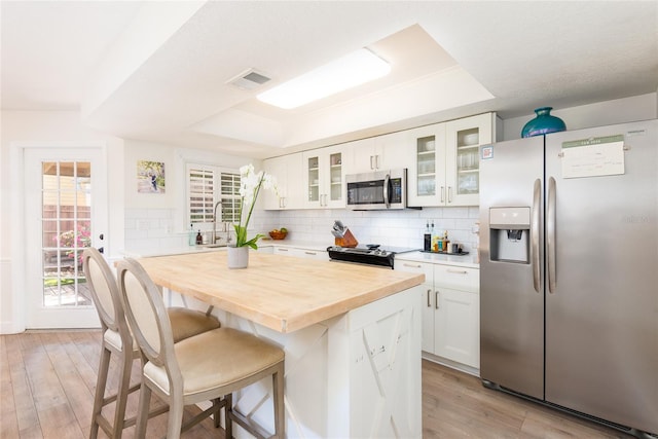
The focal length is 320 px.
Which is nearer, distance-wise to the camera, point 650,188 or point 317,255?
point 650,188

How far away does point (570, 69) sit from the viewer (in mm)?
1972

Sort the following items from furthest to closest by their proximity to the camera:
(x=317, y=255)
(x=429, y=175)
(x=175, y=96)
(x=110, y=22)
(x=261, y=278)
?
(x=317, y=255)
(x=429, y=175)
(x=175, y=96)
(x=110, y=22)
(x=261, y=278)

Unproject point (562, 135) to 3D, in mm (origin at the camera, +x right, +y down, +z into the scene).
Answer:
(1473, -531, 2021)

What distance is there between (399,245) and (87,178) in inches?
145

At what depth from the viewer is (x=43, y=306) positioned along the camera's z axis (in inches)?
143

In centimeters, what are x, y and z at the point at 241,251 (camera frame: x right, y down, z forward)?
(-52, 19, 191)

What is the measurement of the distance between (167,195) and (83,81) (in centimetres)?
139

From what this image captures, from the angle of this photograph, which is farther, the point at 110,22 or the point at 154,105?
the point at 154,105

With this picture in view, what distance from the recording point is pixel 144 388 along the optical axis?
132cm

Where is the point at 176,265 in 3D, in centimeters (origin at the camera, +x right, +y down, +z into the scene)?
(-96, 29, 202)

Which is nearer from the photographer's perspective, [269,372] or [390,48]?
[269,372]

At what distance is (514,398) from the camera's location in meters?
2.26

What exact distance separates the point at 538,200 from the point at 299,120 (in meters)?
2.73

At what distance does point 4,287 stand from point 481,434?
4770mm

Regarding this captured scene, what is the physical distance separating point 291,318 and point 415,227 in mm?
2762

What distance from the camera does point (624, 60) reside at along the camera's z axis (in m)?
1.86

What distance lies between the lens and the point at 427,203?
3127mm

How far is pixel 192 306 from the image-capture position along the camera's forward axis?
215 centimetres

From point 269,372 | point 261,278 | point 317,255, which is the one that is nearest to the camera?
point 269,372

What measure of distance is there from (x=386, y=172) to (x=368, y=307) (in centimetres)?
227

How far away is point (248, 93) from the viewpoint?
235 centimetres

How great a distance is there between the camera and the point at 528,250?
7.25ft
